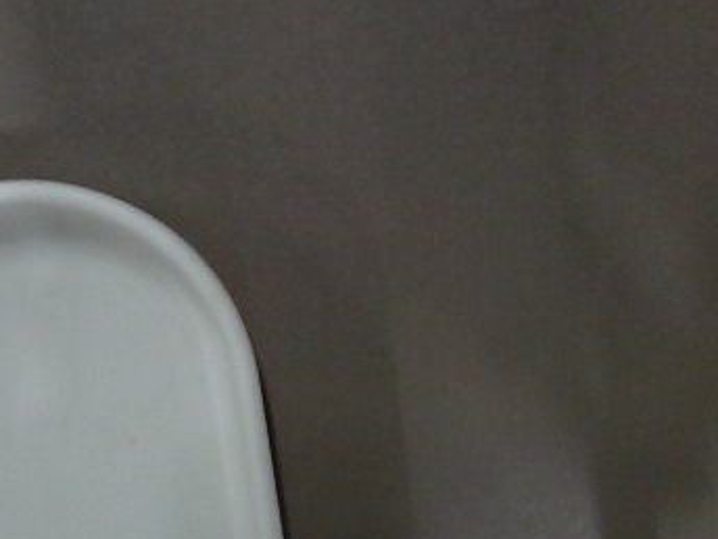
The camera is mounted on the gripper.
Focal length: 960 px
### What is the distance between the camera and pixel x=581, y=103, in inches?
I'd estimate 6.0 inches.

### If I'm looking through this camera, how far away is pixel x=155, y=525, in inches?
Looks like 6.5 inches.

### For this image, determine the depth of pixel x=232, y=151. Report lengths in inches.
Roughly 6.1 inches.

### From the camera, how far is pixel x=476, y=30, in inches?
5.9 inches or so.

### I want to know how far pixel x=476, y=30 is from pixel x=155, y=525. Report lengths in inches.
Somewhere around 3.8 inches.

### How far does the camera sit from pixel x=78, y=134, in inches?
Close to 6.0 inches.

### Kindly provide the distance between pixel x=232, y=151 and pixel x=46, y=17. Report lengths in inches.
Looks like 1.4 inches.

